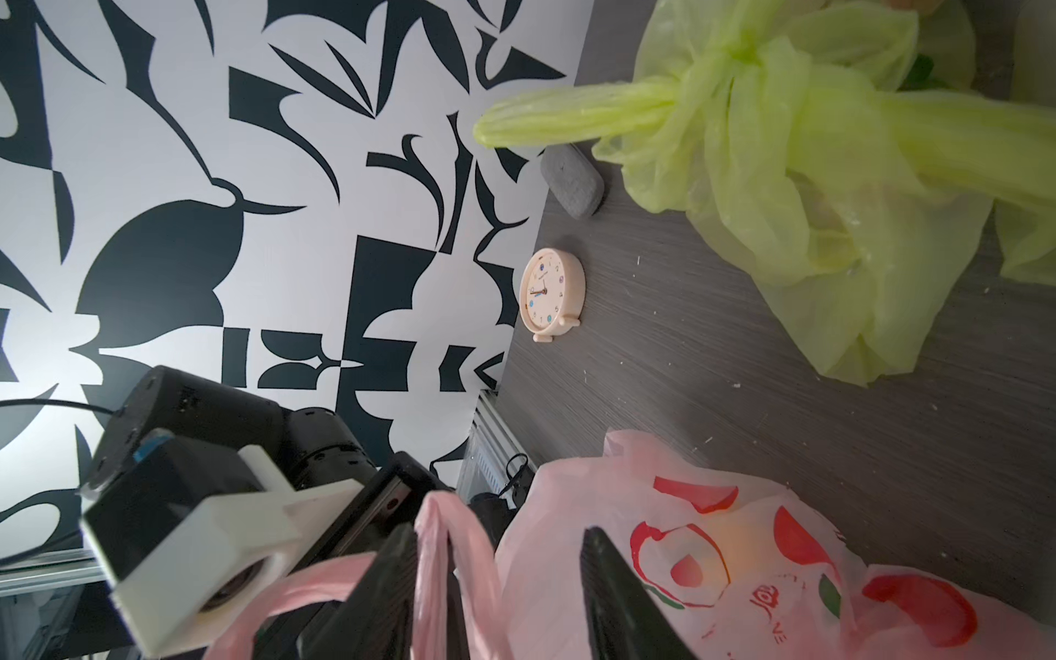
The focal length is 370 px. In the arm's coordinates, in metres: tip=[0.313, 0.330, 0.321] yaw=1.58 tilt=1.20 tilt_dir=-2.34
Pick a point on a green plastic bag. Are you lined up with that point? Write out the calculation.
Green plastic bag: pixel (837, 180)
Where the gripper would land, going straight down: (929, 484)
Offset right in the picture ≈ 0.038 m (measured in the arm's xy plane; from this camera angle, the point appears left of the landing spot)
Offset up in the picture ≈ 0.122 m
Picture right, in the arm's axes = (cos(yaw), sin(yaw)) = (cos(1.58), sin(1.58)) = (-0.009, 1.000)
Picture up, in the arm's axes = (-sin(yaw), cos(yaw)) = (-1.000, -0.009)
Move = offset right × picture right + offset up × picture up = 0.038 × (-0.009, 1.000) + 0.122 × (-1.000, -0.009) = (-0.122, 0.037) m
Target = tip + move = (0.313, 0.330) + (-0.122, 0.037) = (0.191, 0.367) m
Distance to move = √((-0.122)² + 0.037²) = 0.127 m
Lined up (within 0.02 m)? 0.127 ≥ 0.02, so no
